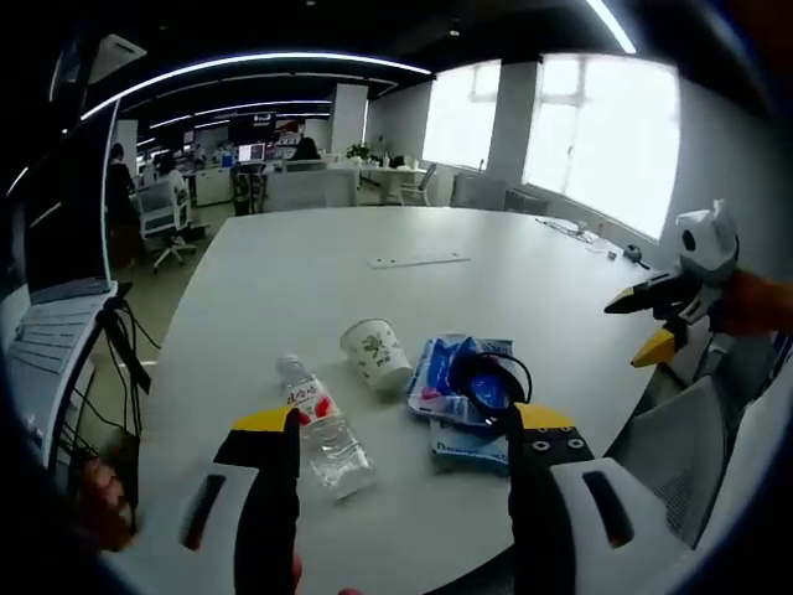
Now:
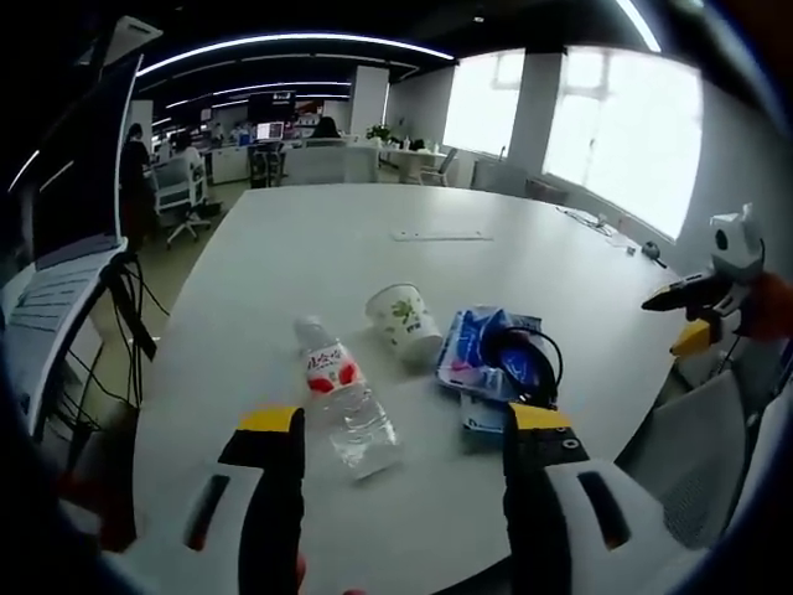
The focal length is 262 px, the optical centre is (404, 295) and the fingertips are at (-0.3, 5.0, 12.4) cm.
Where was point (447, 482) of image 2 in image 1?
[420, 500]
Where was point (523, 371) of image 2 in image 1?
[492, 394]
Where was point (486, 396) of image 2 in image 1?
[454, 420]
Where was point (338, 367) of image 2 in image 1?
[314, 402]
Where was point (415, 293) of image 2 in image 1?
[386, 326]
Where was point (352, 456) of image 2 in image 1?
[331, 479]
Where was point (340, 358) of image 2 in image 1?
[315, 393]
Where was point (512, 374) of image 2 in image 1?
[479, 400]
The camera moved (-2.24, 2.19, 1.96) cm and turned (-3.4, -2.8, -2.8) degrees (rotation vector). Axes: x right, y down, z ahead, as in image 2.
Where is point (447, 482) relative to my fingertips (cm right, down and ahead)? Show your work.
Same point in image 1: (420, 500)
Lens distortion: too large to triangulate
Depth by eye ≈ 18.2 cm
Right of the camera ≈ 3.8 cm
Down from the camera ≈ 16.3 cm
Offset = (right, down, depth) - fingertips = (3.8, 16.3, 18.2) - (-0.3, 5.0, 12.4) = (4.1, 11.3, 5.8) cm
Between the fingers? no
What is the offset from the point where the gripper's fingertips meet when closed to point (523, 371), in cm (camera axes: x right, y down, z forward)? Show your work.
Same point in image 1: (492, 394)
Lens distortion: too large to triangulate
Depth by eye ≈ 28.1 cm
Right of the camera ≈ 14.3 cm
Down from the camera ≈ 9.1 cm
Offset = (right, down, depth) - fingertips = (14.3, 9.1, 28.1) - (-0.3, 5.0, 12.4) = (14.6, 4.1, 15.7) cm
Between the fingers? no
